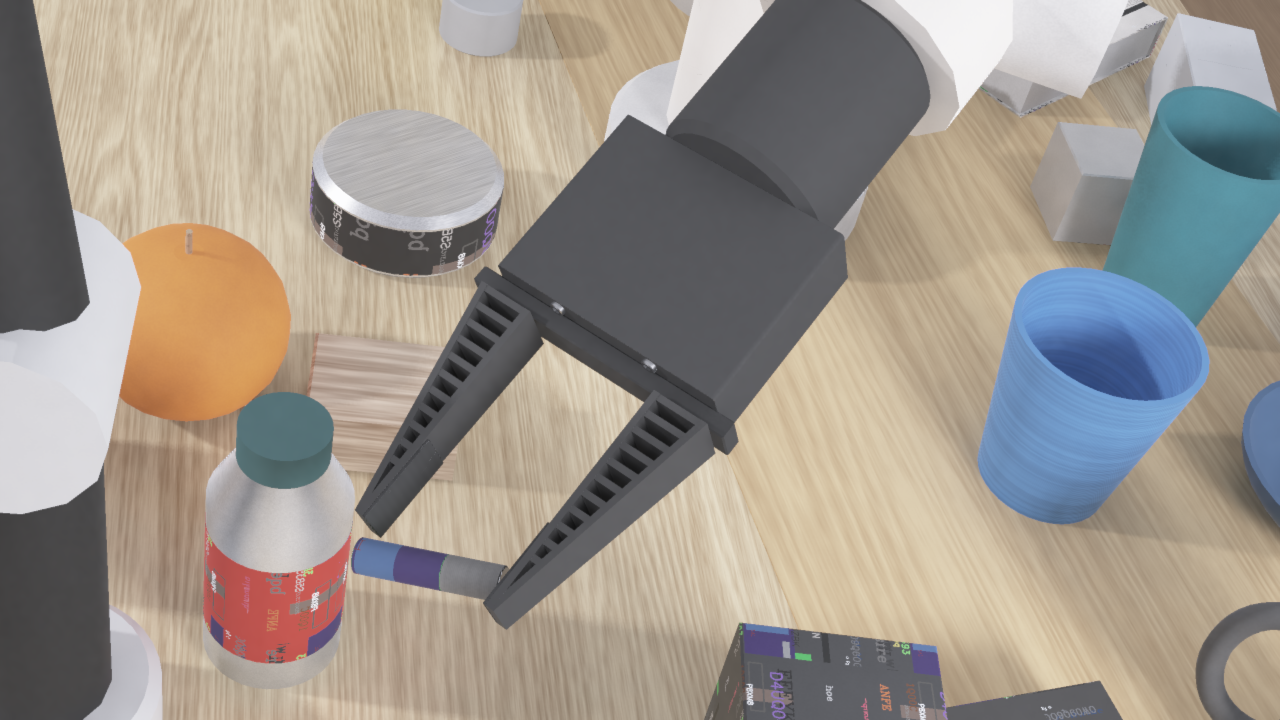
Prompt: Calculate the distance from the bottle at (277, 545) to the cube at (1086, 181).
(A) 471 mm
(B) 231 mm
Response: A

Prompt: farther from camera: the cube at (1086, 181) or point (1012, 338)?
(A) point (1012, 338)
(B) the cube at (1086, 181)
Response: B

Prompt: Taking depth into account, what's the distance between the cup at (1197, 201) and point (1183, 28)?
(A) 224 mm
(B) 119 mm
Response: A

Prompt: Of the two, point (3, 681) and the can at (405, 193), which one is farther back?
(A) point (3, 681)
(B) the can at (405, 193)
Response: B

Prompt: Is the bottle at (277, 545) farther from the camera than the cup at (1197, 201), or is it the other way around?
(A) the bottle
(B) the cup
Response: B

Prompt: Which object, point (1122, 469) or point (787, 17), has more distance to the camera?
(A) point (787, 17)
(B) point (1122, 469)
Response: B

